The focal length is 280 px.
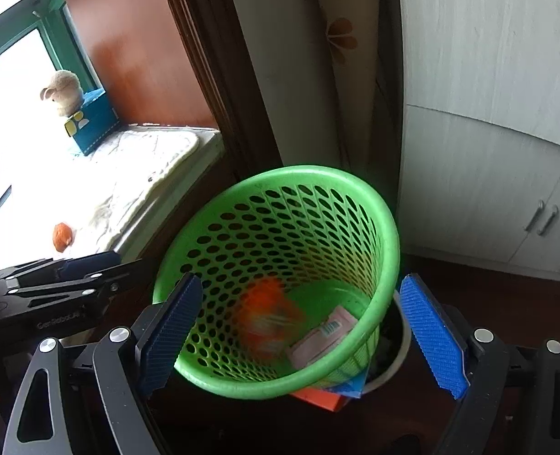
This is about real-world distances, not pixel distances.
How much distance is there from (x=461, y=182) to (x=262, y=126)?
0.406m

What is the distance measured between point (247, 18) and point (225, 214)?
10.96 inches

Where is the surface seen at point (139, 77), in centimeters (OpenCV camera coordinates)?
(-22.3, -22.4, 35.3)

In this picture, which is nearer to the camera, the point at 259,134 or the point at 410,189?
the point at 259,134

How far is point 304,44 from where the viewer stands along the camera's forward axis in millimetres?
467

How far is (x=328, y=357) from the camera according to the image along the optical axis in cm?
18.5

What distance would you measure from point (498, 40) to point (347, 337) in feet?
1.376

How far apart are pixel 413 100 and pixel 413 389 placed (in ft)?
2.073

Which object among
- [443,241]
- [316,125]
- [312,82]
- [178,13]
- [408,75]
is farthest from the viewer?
[443,241]

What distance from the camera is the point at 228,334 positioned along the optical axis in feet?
1.220

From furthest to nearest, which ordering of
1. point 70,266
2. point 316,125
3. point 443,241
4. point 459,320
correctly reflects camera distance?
point 443,241 → point 316,125 → point 70,266 → point 459,320

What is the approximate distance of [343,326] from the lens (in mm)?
413

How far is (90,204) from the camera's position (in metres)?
0.340

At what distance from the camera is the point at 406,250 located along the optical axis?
0.756 m

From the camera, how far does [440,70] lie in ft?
1.083

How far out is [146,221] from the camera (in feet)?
0.997

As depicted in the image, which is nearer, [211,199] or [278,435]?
[211,199]

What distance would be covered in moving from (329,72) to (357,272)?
0.436 meters

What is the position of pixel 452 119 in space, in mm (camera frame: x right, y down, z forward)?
(292, -179, 387)

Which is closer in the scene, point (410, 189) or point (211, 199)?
point (211, 199)

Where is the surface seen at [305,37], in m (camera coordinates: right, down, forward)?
(0.045, -0.373, 0.464)

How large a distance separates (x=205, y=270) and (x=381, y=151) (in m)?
0.559

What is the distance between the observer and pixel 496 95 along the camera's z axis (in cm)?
30.2
